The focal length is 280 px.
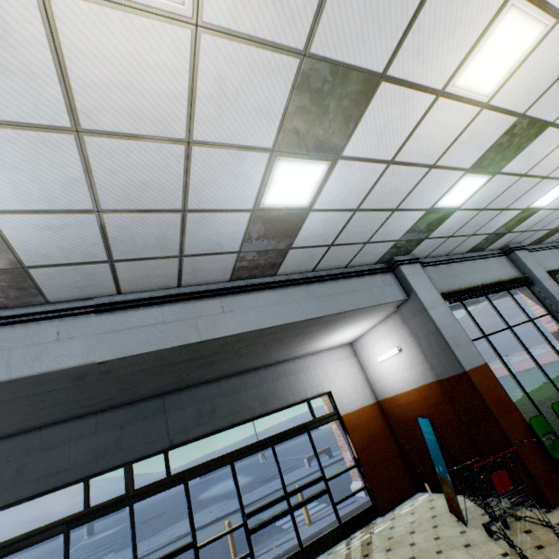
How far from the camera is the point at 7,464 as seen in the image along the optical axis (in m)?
5.05

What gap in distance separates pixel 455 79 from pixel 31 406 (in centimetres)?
722

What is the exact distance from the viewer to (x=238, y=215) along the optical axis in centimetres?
371

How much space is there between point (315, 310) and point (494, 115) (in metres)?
3.89

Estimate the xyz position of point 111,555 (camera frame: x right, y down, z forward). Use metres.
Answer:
(-8.65, 14.22, 14.38)

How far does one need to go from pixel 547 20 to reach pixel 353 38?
2.19 metres

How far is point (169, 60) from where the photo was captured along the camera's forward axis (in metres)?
2.08

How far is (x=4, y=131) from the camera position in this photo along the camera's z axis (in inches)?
83.3

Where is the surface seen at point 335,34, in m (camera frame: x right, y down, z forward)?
(0.46, -2.01, 2.30)

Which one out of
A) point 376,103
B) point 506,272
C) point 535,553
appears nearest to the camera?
point 376,103

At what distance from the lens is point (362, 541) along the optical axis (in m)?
5.75

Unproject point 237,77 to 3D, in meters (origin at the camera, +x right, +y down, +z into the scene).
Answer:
(-0.35, -1.68, 2.32)

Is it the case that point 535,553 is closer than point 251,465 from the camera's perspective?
Yes

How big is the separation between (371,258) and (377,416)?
4.57 m

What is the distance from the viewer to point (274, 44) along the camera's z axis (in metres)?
2.22

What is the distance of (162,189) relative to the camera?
3000mm

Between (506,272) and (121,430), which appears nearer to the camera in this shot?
(121,430)

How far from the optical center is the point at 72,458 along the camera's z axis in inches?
211

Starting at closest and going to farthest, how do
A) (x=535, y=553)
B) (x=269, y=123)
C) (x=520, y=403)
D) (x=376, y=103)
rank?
(x=269, y=123) → (x=376, y=103) → (x=535, y=553) → (x=520, y=403)

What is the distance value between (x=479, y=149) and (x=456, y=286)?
13.0 ft

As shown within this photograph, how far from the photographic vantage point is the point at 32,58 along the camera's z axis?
1836mm

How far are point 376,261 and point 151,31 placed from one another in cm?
577

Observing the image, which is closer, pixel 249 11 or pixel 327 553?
pixel 249 11
